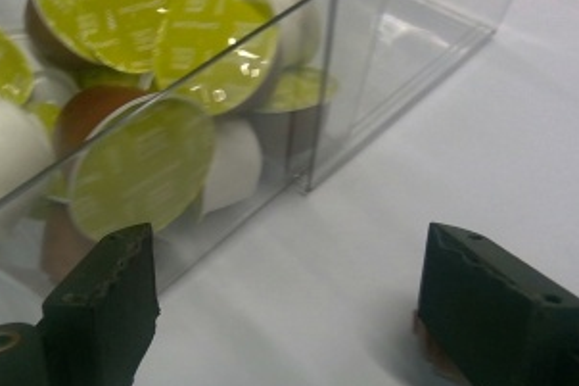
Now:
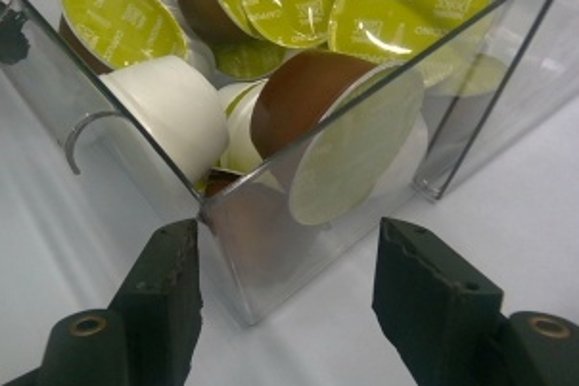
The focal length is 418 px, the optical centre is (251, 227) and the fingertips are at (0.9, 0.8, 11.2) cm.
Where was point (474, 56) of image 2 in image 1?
[291, 71]
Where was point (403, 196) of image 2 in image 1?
[262, 195]
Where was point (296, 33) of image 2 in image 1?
[135, 59]
